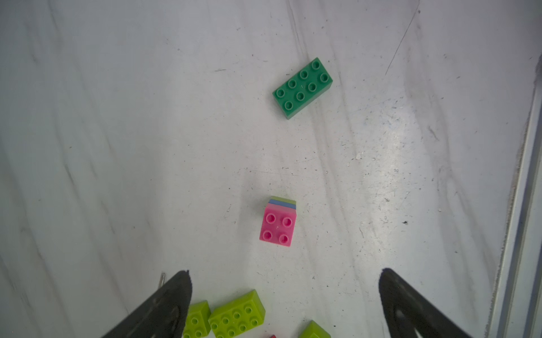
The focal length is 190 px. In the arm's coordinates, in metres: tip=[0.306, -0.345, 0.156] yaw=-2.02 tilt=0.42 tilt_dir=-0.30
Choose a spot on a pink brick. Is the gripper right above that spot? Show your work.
Pink brick: pixel (279, 216)
Going straight down, the gripper lands at: (286, 222)
Gap right in the picture ≈ -0.007 m
Gap up in the picture ≈ 0.005 m
Picture right, in the arm's axes = (cos(yaw), sin(yaw)) = (cos(-2.02), sin(-2.02)) = (-0.434, -0.901)
Picture up, in the arm's axes = (-sin(yaw), cos(yaw)) = (0.901, -0.434)
Move = gap right * picture right + gap up * picture up = -0.007 * (-0.434, -0.901) + 0.005 * (0.901, -0.434) = (0.008, 0.004) m
Target = tip + move = (0.306, -0.345) + (0.008, 0.004) = (0.314, -0.341) m
Distance to move = sqrt(0.008^2 + 0.004^2) = 0.009 m
Lined up (within 0.02 m)? 0.009 < 0.02, so yes
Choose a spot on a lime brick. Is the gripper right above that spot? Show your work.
Lime brick: pixel (241, 315)
Going straight down, the gripper lands at: (286, 222)
Gap right in the picture ≈ -0.055 m
Gap up in the picture ≈ -0.120 m
Picture right, in the arm's axes = (cos(yaw), sin(yaw)) = (cos(-2.02), sin(-2.02)) = (-0.434, -0.901)
Picture up, in the arm's axes = (-sin(yaw), cos(yaw)) = (0.901, -0.434)
Move = gap right * picture right + gap up * picture up = -0.055 * (-0.434, -0.901) + (-0.120) * (0.901, -0.434) = (-0.084, 0.102) m
Target = tip + move = (0.306, -0.345) + (-0.084, 0.102) = (0.222, -0.243) m
Distance to move = sqrt((-0.084)^2 + 0.102^2) = 0.132 m
Lined up (within 0.02 m)? 0.132 >= 0.02, so no
